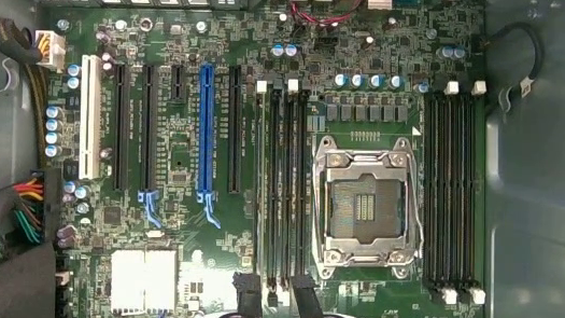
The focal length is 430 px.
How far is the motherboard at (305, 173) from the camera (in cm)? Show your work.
Real size ≈ 31.1 cm
Opposite edges: (64, 178), (484, 171)
Size in the image = √((484 − 64)² + (178 − 171)²) = 420 px
Depth = focal length × real size / size in the image = 430 × 31.1 / 420 = 31.8 cm
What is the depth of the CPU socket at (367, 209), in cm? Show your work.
Real size ≈ 8.4 cm
Opposite edges: (367, 151), (367, 266)
Size in the image = 266 − 151 = 115 px
Depth = focal length × real size / size in the image = 430 × 8.4 / 115 = 31.4 cm
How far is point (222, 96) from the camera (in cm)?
31.4
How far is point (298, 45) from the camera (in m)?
0.317
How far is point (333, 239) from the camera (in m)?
0.308
